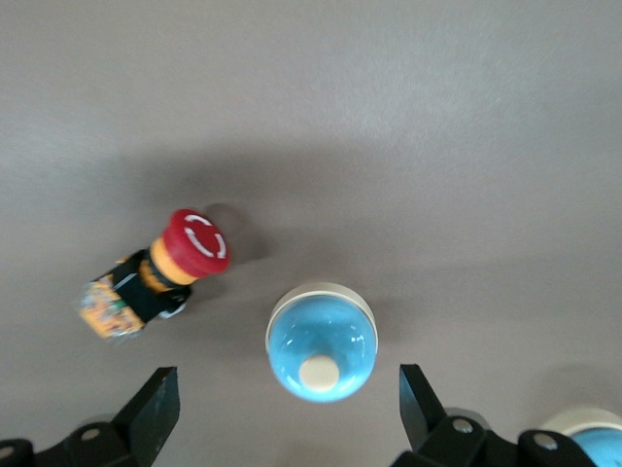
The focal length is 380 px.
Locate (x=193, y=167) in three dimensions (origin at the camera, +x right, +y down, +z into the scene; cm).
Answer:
(-6.4, -3.6, 20.2)

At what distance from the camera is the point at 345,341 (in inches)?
7.31

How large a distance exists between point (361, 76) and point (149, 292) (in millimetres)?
154

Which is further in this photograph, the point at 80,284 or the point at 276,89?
the point at 80,284

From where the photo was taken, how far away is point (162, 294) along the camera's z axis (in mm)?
197

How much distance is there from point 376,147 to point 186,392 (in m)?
0.190

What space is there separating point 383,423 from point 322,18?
0.236m

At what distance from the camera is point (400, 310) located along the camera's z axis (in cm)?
21.8

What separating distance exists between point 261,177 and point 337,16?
87 millimetres

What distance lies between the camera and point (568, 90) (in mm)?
185

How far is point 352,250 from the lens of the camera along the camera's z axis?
8.28 inches

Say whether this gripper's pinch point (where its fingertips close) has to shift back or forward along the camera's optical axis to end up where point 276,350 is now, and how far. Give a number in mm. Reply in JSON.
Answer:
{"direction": "forward", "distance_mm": 26}

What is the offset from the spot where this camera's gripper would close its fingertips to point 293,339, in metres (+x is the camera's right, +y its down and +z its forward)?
(0.001, -0.008, 0.023)

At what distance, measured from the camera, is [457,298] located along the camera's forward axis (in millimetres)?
215

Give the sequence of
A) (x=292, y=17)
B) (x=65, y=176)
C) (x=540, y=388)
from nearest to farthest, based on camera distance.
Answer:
1. (x=292, y=17)
2. (x=65, y=176)
3. (x=540, y=388)

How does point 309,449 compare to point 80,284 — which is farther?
point 309,449

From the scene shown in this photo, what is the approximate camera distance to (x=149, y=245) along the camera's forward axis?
21.4 centimetres

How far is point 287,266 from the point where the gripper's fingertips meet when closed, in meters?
0.066

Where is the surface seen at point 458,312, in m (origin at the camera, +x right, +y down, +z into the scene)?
(0.084, 0.045, 0.217)

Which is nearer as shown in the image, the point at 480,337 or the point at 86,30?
the point at 86,30

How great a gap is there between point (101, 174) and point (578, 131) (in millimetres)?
252

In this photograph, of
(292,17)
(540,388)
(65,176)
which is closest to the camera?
(292,17)

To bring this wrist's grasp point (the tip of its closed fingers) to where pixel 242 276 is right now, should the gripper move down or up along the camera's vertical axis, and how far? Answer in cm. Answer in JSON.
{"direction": "up", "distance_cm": 3.6}

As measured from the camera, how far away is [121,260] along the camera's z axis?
202 millimetres

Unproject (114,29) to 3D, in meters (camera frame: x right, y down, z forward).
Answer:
(-0.100, -0.103, 0.186)

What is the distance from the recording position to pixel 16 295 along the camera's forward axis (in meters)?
0.226
